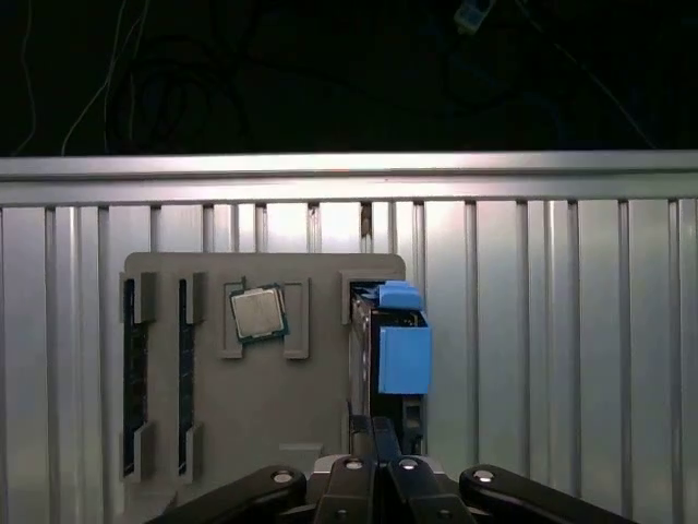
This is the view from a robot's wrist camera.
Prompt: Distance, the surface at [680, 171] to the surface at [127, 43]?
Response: 1286 millimeters.

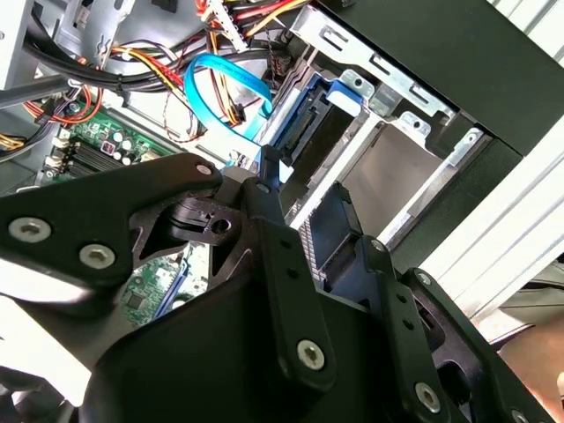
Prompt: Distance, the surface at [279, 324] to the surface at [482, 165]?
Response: 140 millimeters.

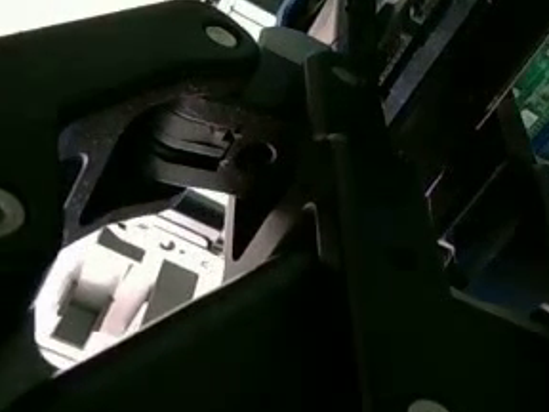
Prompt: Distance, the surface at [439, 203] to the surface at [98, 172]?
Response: 64 millimeters.

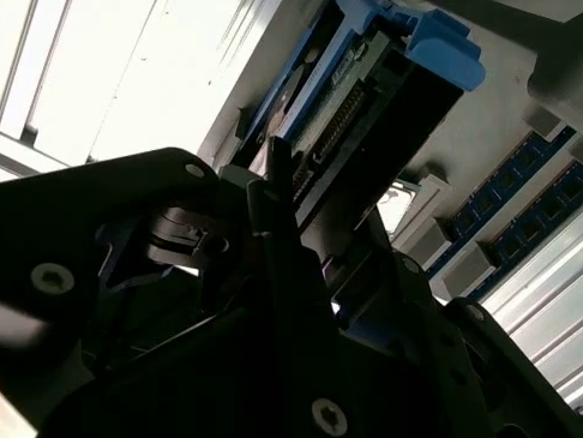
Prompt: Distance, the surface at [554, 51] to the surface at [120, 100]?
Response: 222 millimeters.

